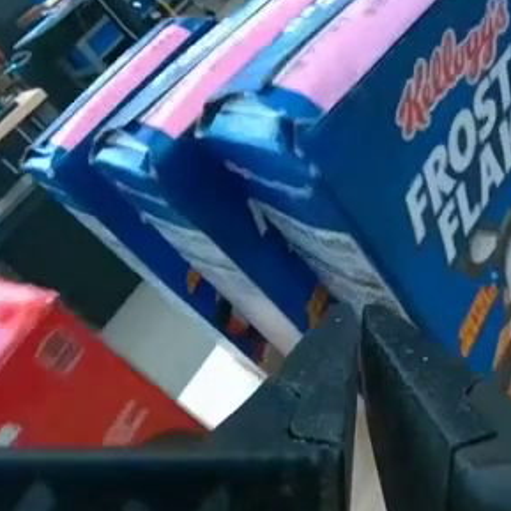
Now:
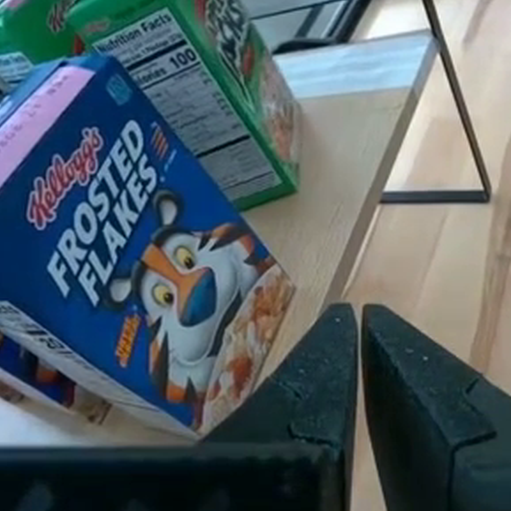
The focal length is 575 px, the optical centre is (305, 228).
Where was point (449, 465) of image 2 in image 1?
on the gripper
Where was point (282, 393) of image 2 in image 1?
on the gripper
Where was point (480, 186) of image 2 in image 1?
out of view
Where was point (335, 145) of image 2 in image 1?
out of view
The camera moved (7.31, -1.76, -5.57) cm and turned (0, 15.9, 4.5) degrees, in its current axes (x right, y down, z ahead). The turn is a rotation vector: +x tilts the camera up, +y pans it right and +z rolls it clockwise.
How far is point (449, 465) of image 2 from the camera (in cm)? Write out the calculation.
Match in image 1: it moves with the camera, so can't triangulate
Estimated depth ≈ 5.8 cm
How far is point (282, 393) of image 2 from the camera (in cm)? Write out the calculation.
Match in image 1: it moves with the camera, so can't triangulate
Estimated depth ≈ 7.0 cm
